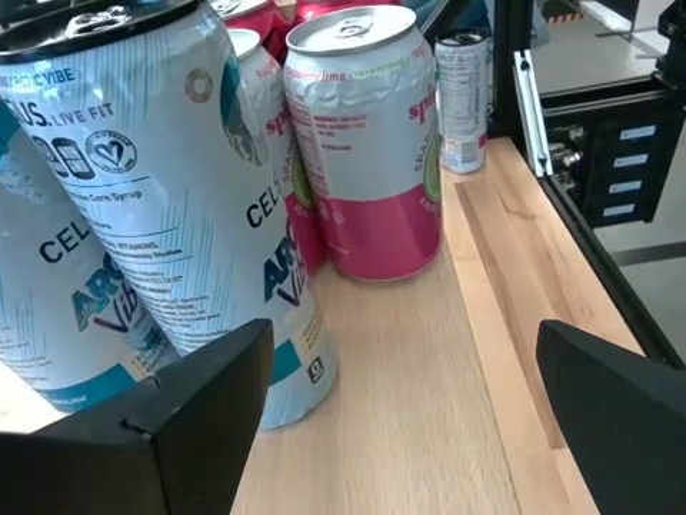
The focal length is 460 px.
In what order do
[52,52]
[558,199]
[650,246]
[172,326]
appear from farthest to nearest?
1. [650,246]
2. [558,199]
3. [172,326]
4. [52,52]

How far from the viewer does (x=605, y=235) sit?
159.5 cm

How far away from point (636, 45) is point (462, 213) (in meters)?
3.01

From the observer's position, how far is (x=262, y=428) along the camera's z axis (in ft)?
0.65

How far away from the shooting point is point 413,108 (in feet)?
0.62

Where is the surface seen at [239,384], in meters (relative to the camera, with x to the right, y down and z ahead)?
(-0.019, 0.023, 0.086)

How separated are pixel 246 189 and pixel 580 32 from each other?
11.933ft

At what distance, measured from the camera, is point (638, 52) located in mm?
2636

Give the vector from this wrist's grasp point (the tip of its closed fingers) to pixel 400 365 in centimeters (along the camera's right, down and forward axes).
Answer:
(1.0, 2.9, 10.2)

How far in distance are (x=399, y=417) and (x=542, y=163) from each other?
0.45 m

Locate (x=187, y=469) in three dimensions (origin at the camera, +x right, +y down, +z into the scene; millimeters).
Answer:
(-22, 31, 68)

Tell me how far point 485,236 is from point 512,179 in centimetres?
11.2

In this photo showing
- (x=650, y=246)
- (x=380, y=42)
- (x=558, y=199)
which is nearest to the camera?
(x=380, y=42)

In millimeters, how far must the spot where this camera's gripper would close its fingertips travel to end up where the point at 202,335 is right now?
75

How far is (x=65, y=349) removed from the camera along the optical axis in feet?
0.53

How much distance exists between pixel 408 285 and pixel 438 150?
0.07 m

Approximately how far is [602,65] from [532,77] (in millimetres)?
2563

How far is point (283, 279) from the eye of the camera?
155 millimetres

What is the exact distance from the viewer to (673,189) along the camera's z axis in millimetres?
1708

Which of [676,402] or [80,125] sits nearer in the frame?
[676,402]

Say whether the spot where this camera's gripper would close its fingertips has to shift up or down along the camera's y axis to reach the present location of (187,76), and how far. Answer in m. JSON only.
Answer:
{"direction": "up", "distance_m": 0.062}

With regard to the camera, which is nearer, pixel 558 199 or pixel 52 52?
pixel 52 52

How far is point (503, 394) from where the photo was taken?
0.35m

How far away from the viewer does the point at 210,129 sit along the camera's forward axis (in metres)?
0.12

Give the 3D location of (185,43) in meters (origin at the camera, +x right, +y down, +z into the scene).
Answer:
(-0.036, -0.049, 0.108)

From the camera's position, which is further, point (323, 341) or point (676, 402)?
point (323, 341)

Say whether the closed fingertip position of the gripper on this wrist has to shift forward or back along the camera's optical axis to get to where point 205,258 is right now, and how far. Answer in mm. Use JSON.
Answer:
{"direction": "forward", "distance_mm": 26}
